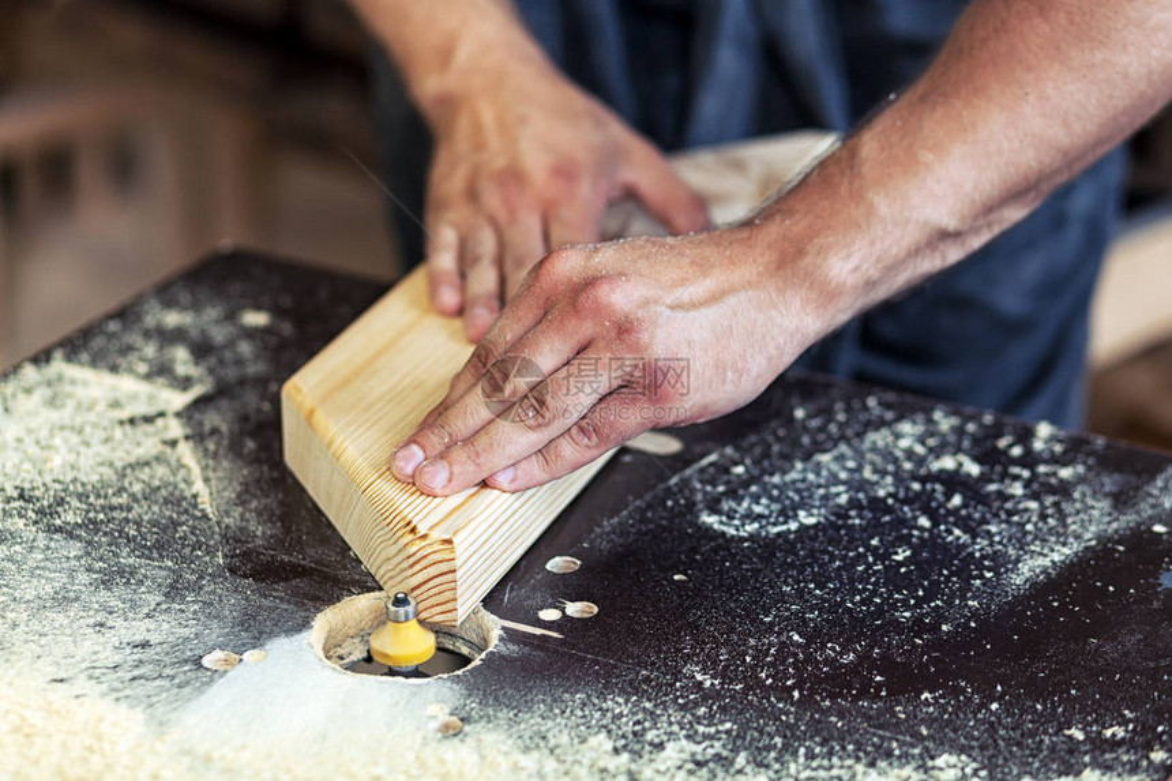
Operator: Checking: how far is the pine wood block at pixel (420, 376) from the yellow router bit at pixel (402, 638)? Roughly is fine. Say it as you would aloud.
Robot: eighteen centimetres
Operator: Could you estimate how far the pine wood block at pixel (420, 376) is from the camera? Roughly is fine. Say it as you would aloud.
Robot: one hundred two centimetres
Operator: Report the depth value at the yellow router bit at pixel (402, 638). Roughly is fine. Say it as you would aloud.
Robot: eighty-seven centimetres
Operator: Report the depth value at pixel (427, 21). Roughly is fine. Say it as you would aloud.
Robot: one hundred twenty-five centimetres
Operator: From this vantage point, how far off is pixel (893, 496)? Roughly is fine. Say it as you would aloud.
Robot: ninety-nine centimetres
Operator: Figure out whether pixel (274, 612) or pixel (1039, 446) is nearer the camera.
Robot: pixel (274, 612)
